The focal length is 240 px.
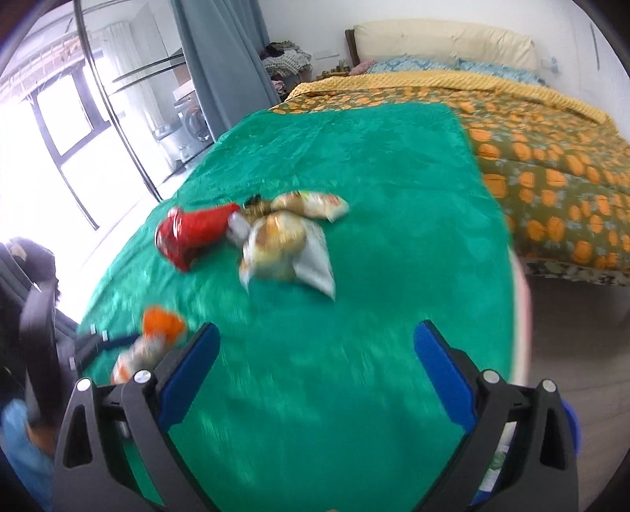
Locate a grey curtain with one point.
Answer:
(221,59)

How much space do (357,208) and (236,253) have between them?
0.154 meters

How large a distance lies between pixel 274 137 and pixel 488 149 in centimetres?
50.0

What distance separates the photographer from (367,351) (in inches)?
6.35

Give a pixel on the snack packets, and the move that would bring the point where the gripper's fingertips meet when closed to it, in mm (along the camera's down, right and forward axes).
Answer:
(288,240), offset (-52, -23, 64)

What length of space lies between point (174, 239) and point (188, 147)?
2.800 meters

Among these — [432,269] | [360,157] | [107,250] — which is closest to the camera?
[432,269]

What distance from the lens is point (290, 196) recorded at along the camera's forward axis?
11.36 inches

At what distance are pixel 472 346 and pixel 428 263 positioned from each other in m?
0.086

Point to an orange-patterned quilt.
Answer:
(551, 158)

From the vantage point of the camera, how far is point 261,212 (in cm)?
29.1

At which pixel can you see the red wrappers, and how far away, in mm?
[193,234], 256 mm

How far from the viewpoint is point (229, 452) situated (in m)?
0.125

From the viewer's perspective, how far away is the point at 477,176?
271 millimetres

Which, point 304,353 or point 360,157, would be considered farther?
point 360,157

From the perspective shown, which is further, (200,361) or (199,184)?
(199,184)

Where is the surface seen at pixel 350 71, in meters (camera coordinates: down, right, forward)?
(-1.684, 0.310, 1.673)

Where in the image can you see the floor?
[583, 315]

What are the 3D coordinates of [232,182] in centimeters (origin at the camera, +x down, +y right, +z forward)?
(-15.1, -16.3, 43.8)

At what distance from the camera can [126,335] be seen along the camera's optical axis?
0.686 ft

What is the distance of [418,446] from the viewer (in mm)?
104

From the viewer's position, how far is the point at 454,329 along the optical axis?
150 millimetres
